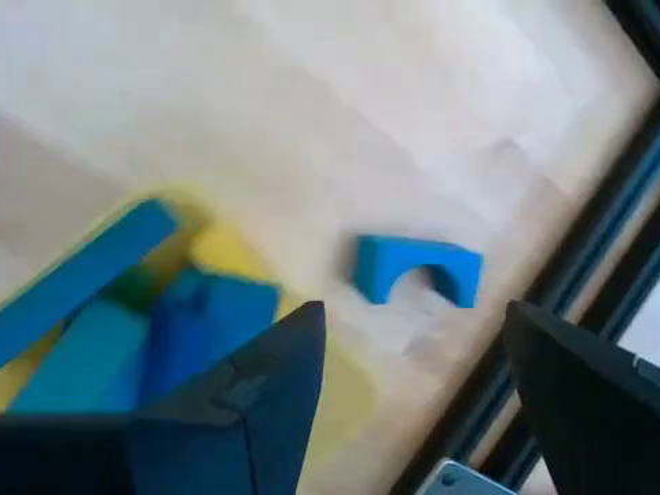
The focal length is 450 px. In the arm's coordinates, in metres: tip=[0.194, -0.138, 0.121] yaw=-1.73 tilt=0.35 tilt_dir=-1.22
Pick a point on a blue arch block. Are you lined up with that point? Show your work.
Blue arch block: pixel (393, 255)
Going straight down, the gripper lands at: (320, 232)
Offset right in the picture ≈ 0.035 m
Offset up in the picture ≈ -0.011 m
Picture right, in the arm's axes = (cos(yaw), sin(yaw)) = (cos(-1.73), sin(-1.73)) = (-0.159, -0.987)
Picture up, in the arm's axes = (-sin(yaw), cos(yaw)) = (0.987, -0.159)
Move = offset right × picture right + offset up × picture up = 0.035 × (-0.159, -0.987) + (-0.011) × (0.987, -0.159) = (-0.016, -0.033) m
Target = tip + move = (0.194, -0.138) + (-0.016, -0.033) = (0.178, -0.171) m
Distance to move = √((-0.016)² + (-0.033)²) = 0.037 m
Lined up (within 0.02 m)? 0.037 ≥ 0.02, so no
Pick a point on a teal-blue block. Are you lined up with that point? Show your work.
Teal-blue block: pixel (51, 300)
Going straight down, the gripper lands at: (320, 232)
Offset right in the picture ≈ -0.103 m
Offset up in the picture ≈ -0.008 m
Picture right, in the arm's axes = (cos(yaw), sin(yaw)) = (cos(-1.73), sin(-1.73)) = (-0.159, -0.987)
Picture up, in the arm's axes = (-sin(yaw), cos(yaw)) = (0.987, -0.159)
Move = offset right × picture right + offset up × picture up = -0.103 × (-0.159, -0.987) + (-0.008) × (0.987, -0.159) = (0.008, 0.103) m
Target = tip + move = (0.194, -0.138) + (0.008, 0.103) = (0.202, -0.035) m
Distance to move = √(0.008² + 0.103²) = 0.103 m
Lined up (within 0.02 m)? 0.103 ≥ 0.02, so no
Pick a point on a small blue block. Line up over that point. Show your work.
Small blue block: pixel (212, 314)
Going straight down, the gripper lands at: (320, 232)
Offset right in the picture ≈ -0.053 m
Offset up in the picture ≈ -0.024 m
Picture right, in the arm's axes = (cos(yaw), sin(yaw)) = (cos(-1.73), sin(-1.73)) = (-0.159, -0.987)
Picture up, in the arm's axes = (-sin(yaw), cos(yaw)) = (0.987, -0.159)
Move = offset right × picture right + offset up × picture up = -0.053 × (-0.159, -0.987) + (-0.024) × (0.987, -0.159) = (-0.015, 0.056) m
Target = tip + move = (0.194, -0.138) + (-0.015, 0.056) = (0.179, -0.082) m
Distance to move = √((-0.015)² + 0.056²) = 0.058 m
Lined up before moving (within 0.02 m)? 0.058 ≥ 0.02, so no
